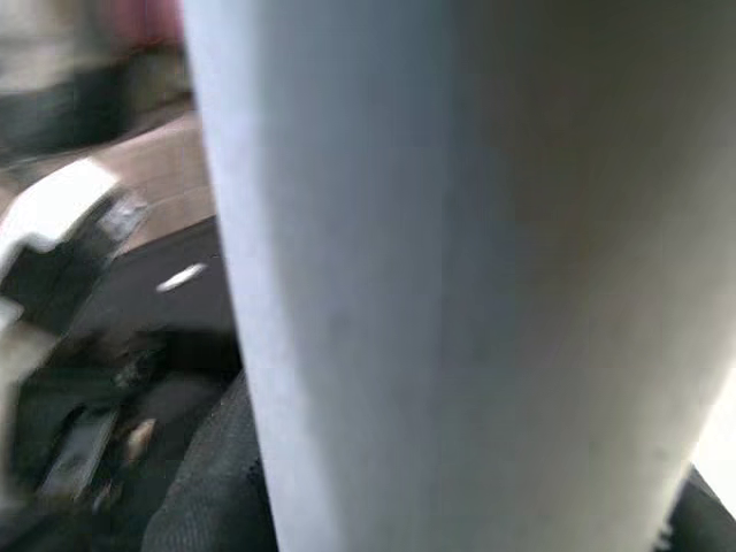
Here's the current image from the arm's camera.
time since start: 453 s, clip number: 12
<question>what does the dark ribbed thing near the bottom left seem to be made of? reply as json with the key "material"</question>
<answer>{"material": "fabric"}</answer>
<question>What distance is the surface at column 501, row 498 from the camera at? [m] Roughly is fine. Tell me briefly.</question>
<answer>Depth: 0.06 m.</answer>
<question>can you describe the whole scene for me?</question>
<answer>a smooth pale grey shape fills the middle and right of the view, very close to the camera and out of focus. on the left there's a blurry jumble of black, white and tan things, with a bit of pink at the top. bright light shows at the lower right edge.</answer>
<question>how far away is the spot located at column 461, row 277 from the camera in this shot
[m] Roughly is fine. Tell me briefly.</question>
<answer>Somewhere near 0.05 m.</answer>
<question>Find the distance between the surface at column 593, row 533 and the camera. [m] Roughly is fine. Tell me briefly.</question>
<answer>Estimated at 0.06 m.</answer>
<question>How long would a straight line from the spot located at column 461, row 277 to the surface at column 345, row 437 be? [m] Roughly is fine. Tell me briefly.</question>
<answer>My estimate is 0.03 m.</answer>
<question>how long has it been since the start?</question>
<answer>it's been 453 s since the start.</answer>
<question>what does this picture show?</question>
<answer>a blurry close-up of a big, smooth, pale grey thing that tapers towards the bottom and blocks most of the view, with dark clutter behind it.</answer>
